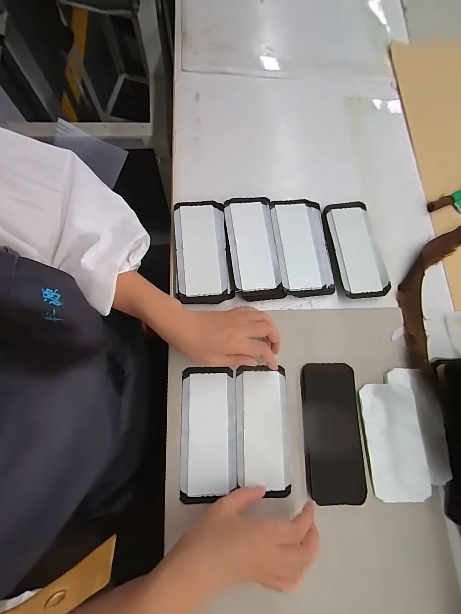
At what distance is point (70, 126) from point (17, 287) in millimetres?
544

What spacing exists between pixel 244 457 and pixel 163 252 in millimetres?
910

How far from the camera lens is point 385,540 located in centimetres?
33.8

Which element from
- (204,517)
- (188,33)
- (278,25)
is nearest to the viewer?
(204,517)

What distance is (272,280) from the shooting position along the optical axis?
15.75 inches

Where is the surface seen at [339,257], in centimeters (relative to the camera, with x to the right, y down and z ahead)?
(17.4, -7.9, 41.9)

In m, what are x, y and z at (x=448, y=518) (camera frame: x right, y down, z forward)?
(0.282, 0.275, 0.342)

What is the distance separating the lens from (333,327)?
40.4cm

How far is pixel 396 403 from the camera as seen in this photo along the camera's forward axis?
363 millimetres

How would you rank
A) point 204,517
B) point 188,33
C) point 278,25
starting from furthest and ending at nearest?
point 278,25 → point 188,33 → point 204,517

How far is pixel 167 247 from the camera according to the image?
3.558 feet

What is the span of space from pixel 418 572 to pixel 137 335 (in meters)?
0.499

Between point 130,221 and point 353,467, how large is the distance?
445 mm

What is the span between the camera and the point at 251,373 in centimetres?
37.7

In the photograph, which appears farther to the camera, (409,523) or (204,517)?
(409,523)

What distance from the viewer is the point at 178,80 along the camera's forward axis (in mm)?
480

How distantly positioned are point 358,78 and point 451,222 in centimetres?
33.8

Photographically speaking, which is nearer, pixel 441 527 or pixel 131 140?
pixel 441 527

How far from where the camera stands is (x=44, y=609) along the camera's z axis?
158 millimetres

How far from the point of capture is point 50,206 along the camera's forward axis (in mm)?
300

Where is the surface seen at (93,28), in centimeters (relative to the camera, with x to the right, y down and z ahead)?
(-53.1, -107.6, 101.7)

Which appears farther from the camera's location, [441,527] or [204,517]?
[441,527]

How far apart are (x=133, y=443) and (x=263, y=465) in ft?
0.745
